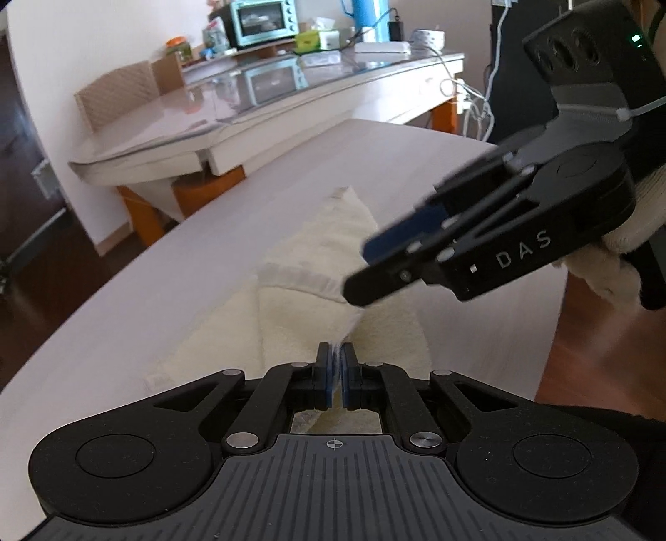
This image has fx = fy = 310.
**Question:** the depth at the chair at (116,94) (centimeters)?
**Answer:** 103.4 cm

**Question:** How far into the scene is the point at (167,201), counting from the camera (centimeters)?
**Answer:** 44.4 cm

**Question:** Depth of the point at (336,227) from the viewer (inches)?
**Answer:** 11.3 in

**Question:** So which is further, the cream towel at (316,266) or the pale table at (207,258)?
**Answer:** The pale table

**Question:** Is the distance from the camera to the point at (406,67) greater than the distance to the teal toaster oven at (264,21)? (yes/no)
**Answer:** No

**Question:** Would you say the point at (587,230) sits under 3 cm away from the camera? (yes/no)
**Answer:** No

